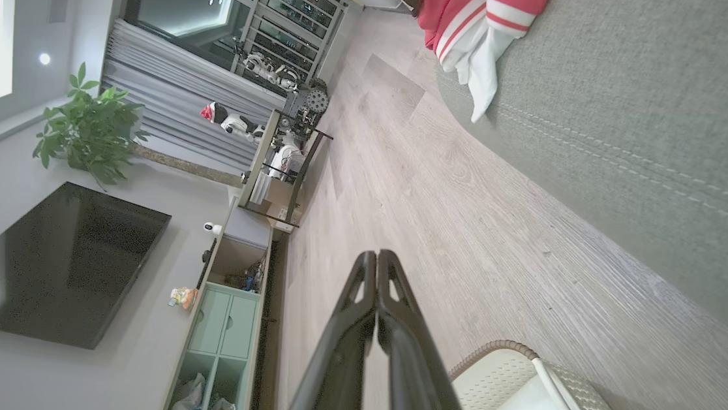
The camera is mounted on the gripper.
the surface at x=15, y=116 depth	2.81 meters
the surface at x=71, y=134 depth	2.93 meters
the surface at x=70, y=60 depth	3.19 meters
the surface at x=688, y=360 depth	0.36 meters
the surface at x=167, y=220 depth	2.61 meters
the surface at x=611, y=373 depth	0.42 meters
